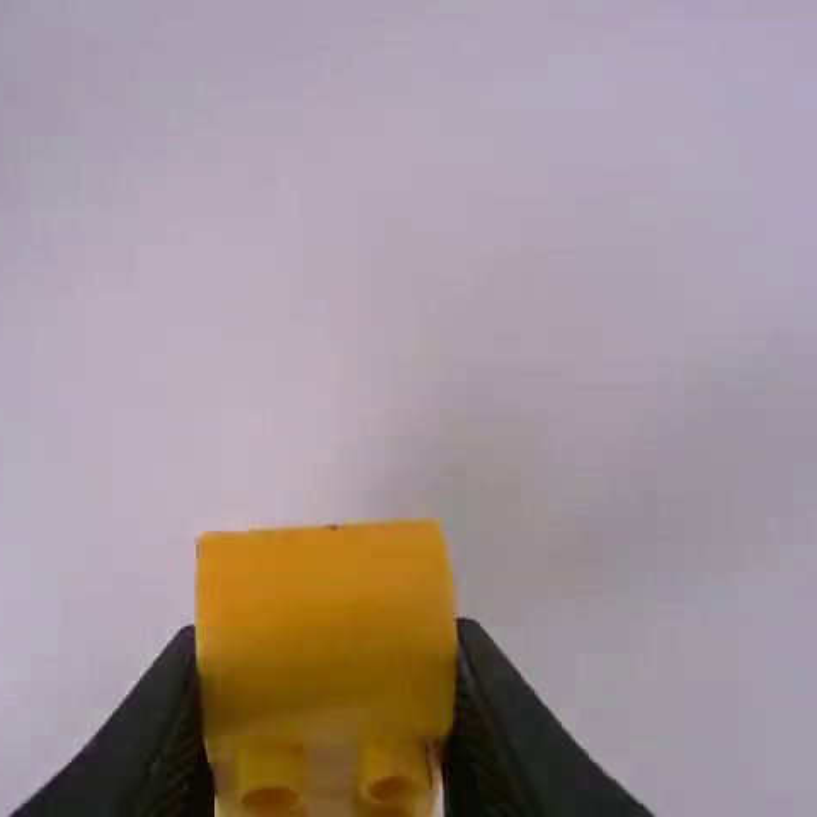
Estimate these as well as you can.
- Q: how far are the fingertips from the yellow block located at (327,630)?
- Estimated at 1.8 centimeters.
